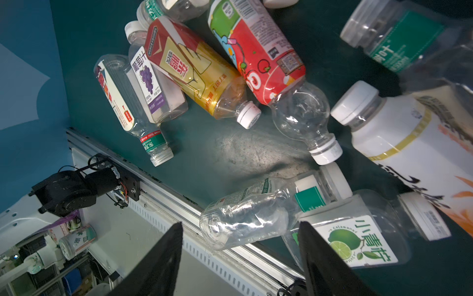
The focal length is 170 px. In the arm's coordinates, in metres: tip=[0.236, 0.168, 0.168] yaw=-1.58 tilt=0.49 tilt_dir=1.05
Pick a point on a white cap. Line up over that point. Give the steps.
White cap: at (362, 93)
Spot straight below the gripper: (285, 154)
Gap right in the image ≈ 0.070 m
Gap up in the image ≈ 0.077 m
Image right, in the arm's axes = (cos(yaw), sin(yaw)) = (cos(-1.58), sin(-1.58)) = (-0.009, -1.000)
Image up, in the arm's axes = (-sin(yaw), cos(yaw)) = (1.000, -0.009)
Move = gap right * image right + gap up * image up = 0.070 * (-0.009, -1.000) + 0.077 * (1.000, -0.009) = (0.076, -0.071) m
Goal = tip + move = (0.236, 0.168) + (0.076, -0.071) = (0.312, 0.097) m
Length of the move = sqrt(0.076^2 + (-0.071)^2) = 0.104 m
Lined up before moving (within 0.02 m)? 0.104 >= 0.02, so no
